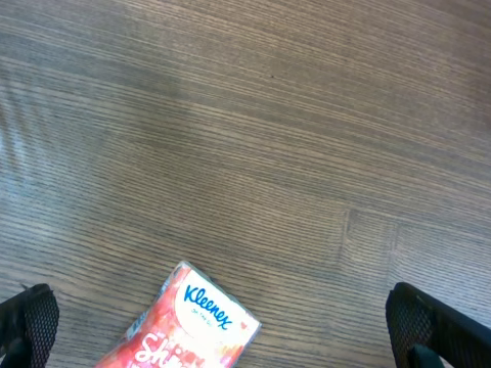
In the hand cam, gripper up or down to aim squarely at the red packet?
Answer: Down
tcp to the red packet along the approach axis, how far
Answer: About 0.043 metres
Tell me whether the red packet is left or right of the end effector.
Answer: Left
